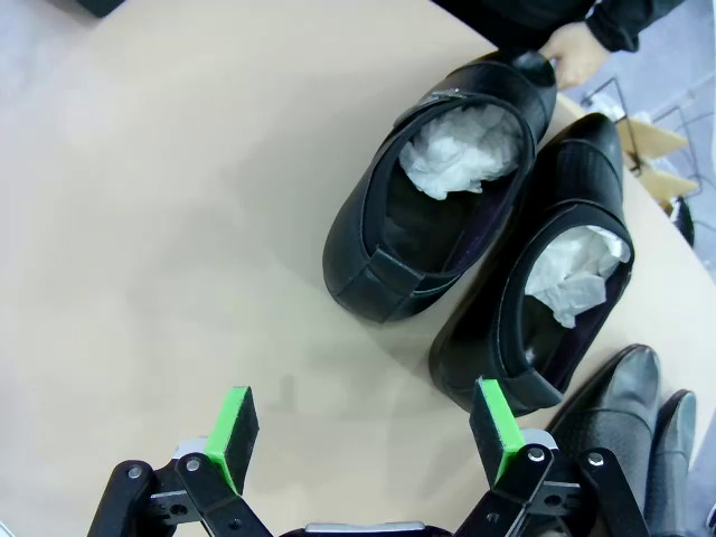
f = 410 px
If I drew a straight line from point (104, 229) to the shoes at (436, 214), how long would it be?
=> Around 23.2cm
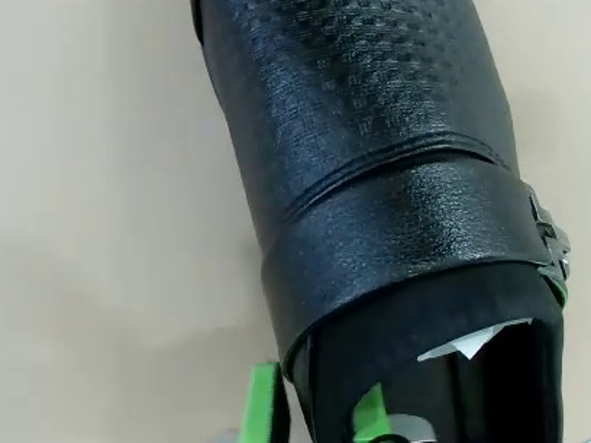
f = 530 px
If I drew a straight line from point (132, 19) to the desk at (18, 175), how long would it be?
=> Around 7.0cm
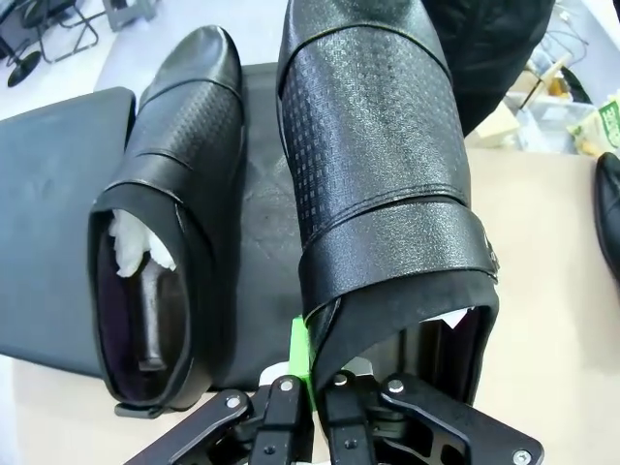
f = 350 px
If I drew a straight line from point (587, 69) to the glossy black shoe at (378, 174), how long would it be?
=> Around 247.5cm
